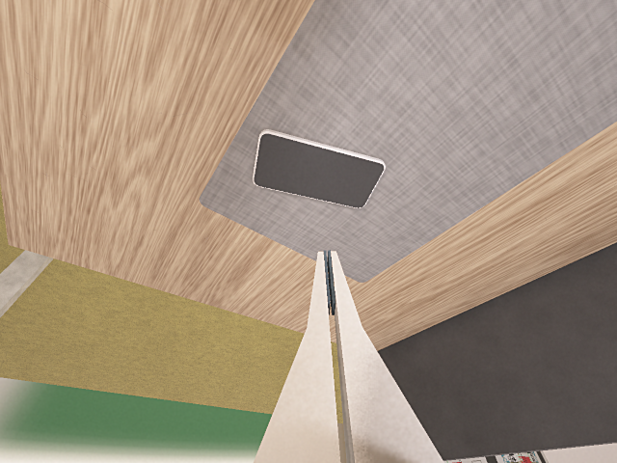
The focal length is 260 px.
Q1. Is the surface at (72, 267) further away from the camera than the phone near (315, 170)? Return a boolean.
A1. True

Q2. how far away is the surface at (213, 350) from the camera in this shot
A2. 247.6 cm

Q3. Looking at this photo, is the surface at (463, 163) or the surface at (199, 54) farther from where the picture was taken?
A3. The surface at (463, 163)

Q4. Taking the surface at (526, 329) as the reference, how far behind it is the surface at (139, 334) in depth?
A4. 171.5 cm

